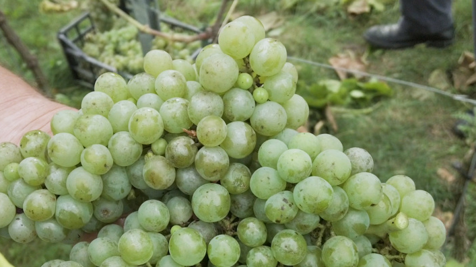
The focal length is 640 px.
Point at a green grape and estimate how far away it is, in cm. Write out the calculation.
Location: (410, 237)
Opposite edges: (392, 245), (425, 229)
Span in the image = √((425 − 392)² + (245 − 229)²) = 37 px
True span ≈ 1.5 cm
Depth = focal length × true span / span in the image = 640 × 1.5 / 37 = 25.9 cm
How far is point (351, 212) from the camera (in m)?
0.260
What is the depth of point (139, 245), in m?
0.252
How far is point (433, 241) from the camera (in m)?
0.271
